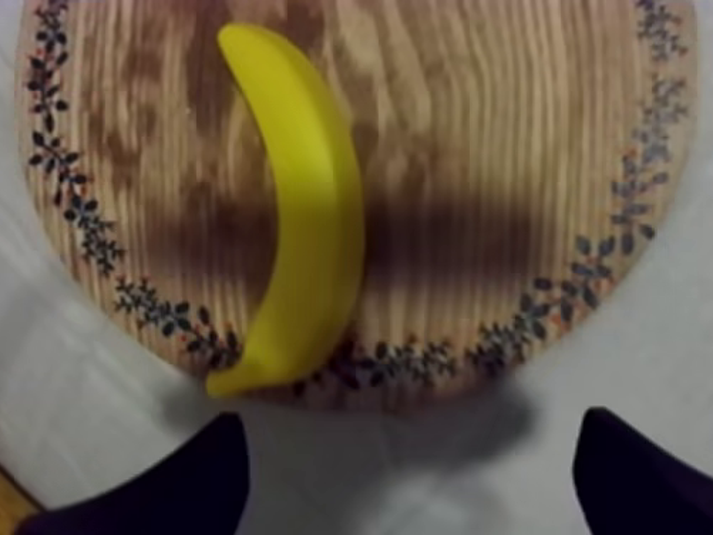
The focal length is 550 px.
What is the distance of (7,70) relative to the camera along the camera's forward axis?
0.770 ft

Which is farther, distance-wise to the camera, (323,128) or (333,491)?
(333,491)

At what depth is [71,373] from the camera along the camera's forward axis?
26.9 cm

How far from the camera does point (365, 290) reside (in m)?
0.235

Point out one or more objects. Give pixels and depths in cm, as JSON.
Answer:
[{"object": "banana", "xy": [300, 214], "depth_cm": 21.0}, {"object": "wooden board", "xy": [493, 128], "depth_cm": 21.5}]

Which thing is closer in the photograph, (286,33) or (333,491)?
(286,33)

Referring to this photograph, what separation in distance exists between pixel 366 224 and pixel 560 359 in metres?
0.107

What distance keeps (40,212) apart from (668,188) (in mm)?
293

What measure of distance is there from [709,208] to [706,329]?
0.194 feet

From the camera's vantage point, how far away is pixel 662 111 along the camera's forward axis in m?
0.201

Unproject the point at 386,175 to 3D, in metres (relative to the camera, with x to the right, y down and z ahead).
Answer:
(0.012, -0.038, 0.224)

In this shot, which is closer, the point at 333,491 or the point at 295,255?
the point at 295,255

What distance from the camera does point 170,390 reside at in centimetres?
26.3

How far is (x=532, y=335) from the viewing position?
228mm

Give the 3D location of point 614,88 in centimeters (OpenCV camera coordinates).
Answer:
(10.6, -7.5, 20.3)

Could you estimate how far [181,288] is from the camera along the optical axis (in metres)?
0.244

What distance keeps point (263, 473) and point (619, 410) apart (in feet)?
0.596

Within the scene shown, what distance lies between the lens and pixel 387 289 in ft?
0.768
